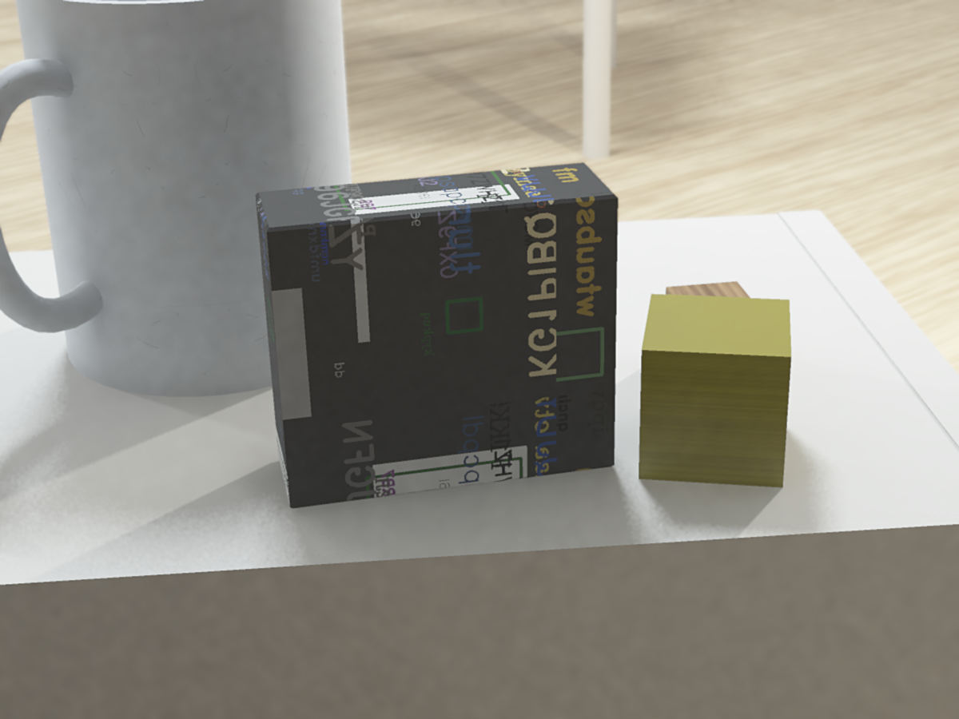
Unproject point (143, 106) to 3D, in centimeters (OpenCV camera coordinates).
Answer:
(-9.0, -6.8, 41.7)

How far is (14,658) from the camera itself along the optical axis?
37.3 centimetres

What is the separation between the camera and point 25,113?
1869mm

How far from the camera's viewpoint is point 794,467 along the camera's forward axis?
40.7cm

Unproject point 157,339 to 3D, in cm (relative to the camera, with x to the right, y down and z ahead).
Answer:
(-9.2, -0.6, 44.6)

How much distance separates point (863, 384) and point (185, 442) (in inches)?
7.62

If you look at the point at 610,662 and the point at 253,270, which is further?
the point at 253,270

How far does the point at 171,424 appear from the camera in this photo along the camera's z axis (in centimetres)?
43.8

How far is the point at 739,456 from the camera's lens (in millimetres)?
395

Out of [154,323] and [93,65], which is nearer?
[93,65]

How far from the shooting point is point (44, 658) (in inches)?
14.73

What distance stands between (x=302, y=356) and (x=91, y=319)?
0.106 m

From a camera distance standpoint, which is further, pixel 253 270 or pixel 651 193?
pixel 651 193

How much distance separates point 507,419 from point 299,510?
0.057 metres

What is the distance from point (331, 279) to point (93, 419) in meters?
0.110

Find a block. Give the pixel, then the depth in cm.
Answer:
(714,390), 38.9 cm

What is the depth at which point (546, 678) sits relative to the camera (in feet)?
1.275

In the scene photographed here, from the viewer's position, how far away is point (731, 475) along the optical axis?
0.398m
